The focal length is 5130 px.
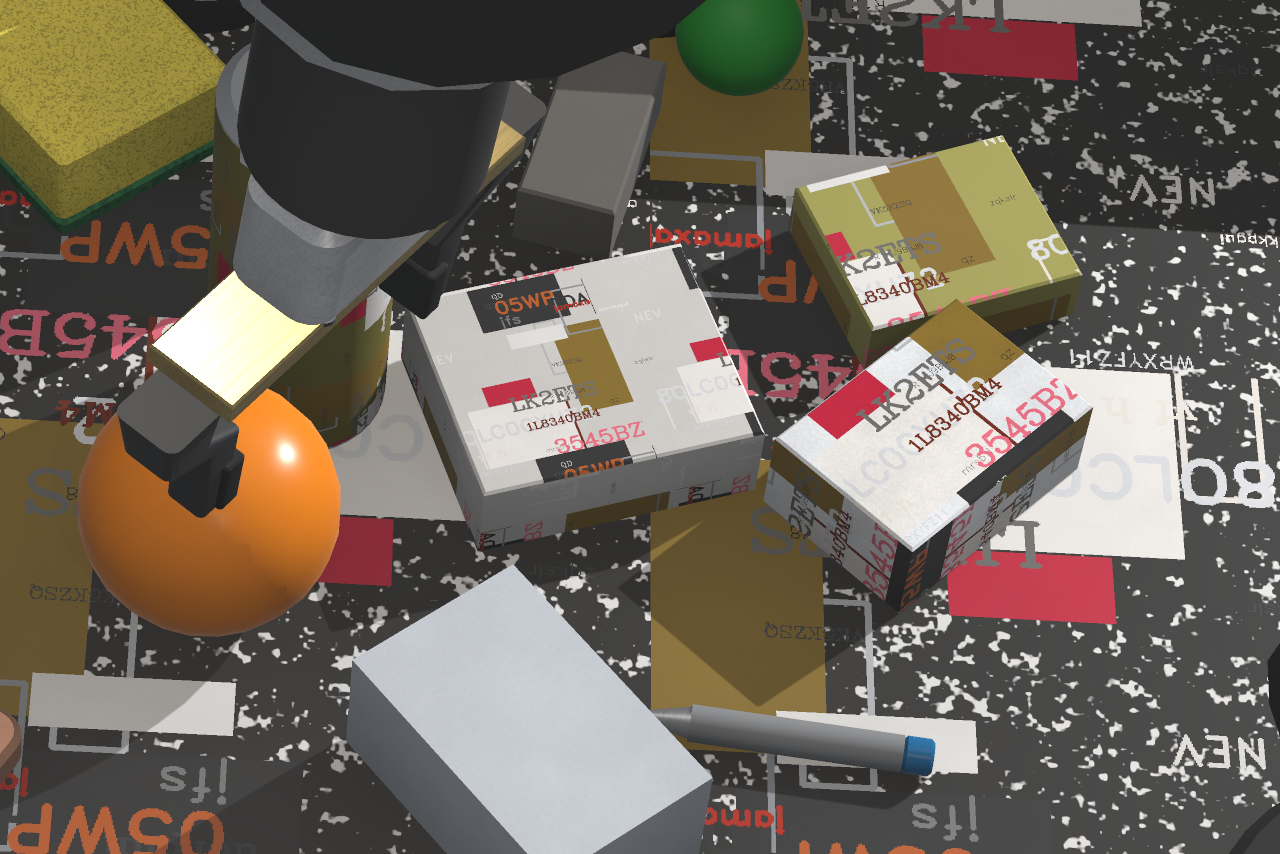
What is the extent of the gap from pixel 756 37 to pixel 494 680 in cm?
26.1

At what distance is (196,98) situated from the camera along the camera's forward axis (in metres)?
1.54

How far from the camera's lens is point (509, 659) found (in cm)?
141.2

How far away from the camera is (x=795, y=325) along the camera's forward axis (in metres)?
1.54

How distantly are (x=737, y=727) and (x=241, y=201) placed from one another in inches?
7.98

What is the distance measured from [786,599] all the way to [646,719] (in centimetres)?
9.3

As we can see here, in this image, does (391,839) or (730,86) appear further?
(730,86)

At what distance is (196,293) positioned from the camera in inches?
60.31

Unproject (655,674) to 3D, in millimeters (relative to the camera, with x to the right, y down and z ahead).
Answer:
(4, 71, 1462)

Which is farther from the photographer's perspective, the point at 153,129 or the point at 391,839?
the point at 153,129

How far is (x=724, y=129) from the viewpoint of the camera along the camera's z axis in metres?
1.59

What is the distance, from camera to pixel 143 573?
1.41 metres

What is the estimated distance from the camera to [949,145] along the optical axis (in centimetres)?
159.5

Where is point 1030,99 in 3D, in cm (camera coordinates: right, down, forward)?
(12.3, -10.3, 161.0)

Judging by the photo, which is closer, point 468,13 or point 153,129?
point 468,13

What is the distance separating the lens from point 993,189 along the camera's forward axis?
155.8 centimetres

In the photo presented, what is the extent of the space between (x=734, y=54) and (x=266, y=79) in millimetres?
600

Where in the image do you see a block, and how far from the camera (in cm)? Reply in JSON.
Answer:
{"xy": [589, 154], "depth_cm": 154.8}
